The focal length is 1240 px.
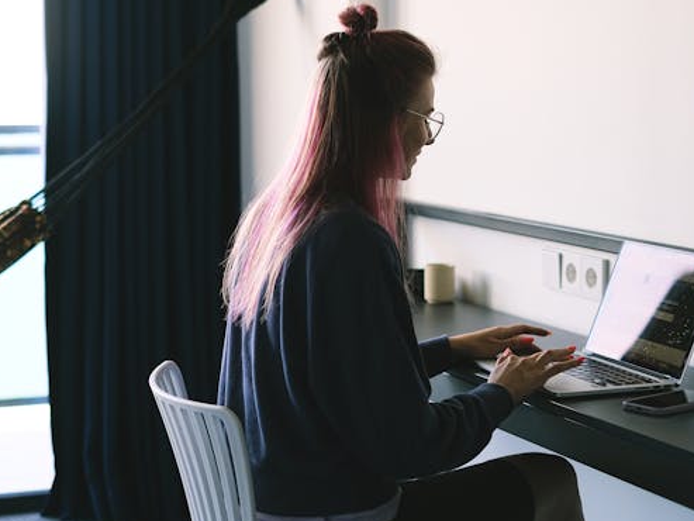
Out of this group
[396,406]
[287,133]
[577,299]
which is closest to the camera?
[396,406]

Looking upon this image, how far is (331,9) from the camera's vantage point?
2.95 m

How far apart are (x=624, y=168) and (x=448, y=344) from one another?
18.3 inches

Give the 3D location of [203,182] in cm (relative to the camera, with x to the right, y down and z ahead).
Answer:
(-40, -22, 345)

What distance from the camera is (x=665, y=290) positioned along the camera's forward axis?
1.99 m

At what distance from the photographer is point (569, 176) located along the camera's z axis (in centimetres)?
233

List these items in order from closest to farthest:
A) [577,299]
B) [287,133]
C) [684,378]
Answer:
[684,378], [577,299], [287,133]

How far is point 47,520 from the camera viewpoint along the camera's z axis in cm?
340

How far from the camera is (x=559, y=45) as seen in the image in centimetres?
233

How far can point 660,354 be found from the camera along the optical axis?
194 cm

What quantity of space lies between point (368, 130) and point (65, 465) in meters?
2.01

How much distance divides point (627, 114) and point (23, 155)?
6.71 feet

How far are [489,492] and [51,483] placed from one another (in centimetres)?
206

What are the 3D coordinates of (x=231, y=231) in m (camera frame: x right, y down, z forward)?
(-0.33, -0.08, 3.48)

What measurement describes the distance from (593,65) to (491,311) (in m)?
0.59

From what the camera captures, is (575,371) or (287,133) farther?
(287,133)

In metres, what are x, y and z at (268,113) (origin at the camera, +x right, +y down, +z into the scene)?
(-0.21, -0.40, 3.32)

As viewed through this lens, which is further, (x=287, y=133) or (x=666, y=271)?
(x=287, y=133)

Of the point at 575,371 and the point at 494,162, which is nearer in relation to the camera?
the point at 575,371

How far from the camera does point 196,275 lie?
3455mm

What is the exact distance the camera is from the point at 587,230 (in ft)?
7.51

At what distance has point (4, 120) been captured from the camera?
3.59m

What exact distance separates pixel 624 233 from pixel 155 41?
1633 mm
